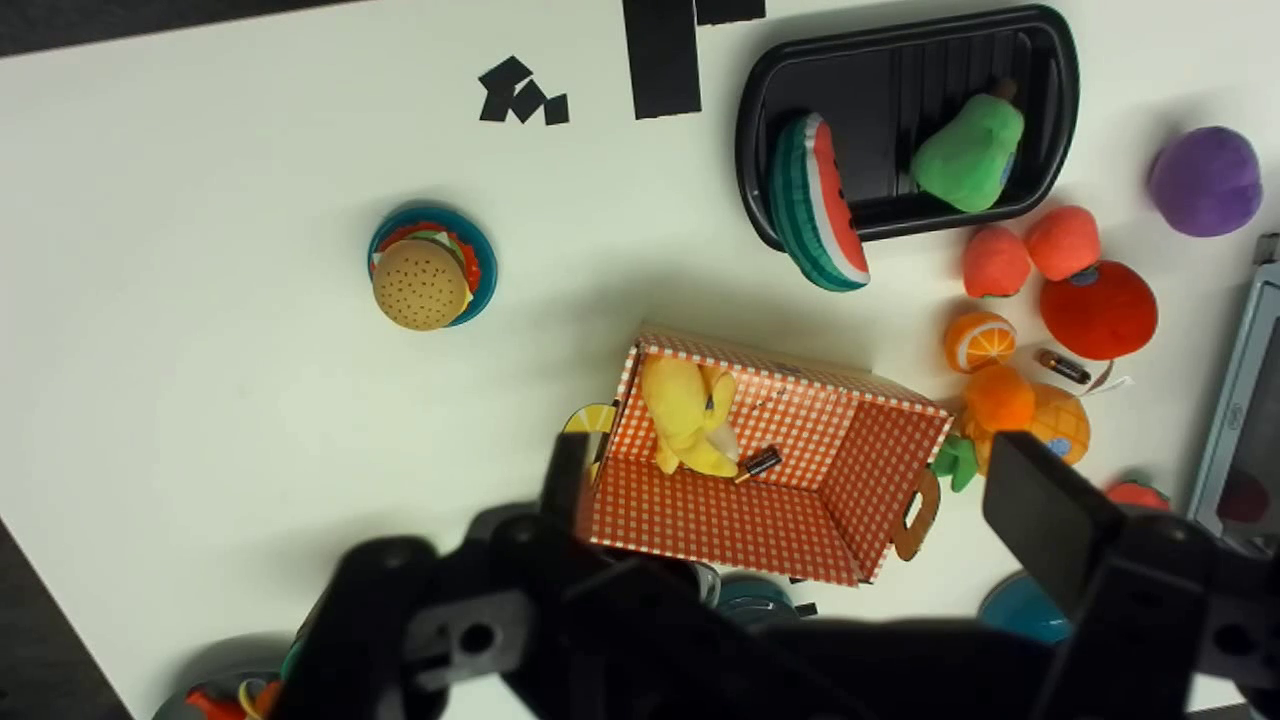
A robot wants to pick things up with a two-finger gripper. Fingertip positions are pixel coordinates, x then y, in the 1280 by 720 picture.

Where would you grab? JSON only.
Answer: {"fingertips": [[954, 388], [1036, 374]]}

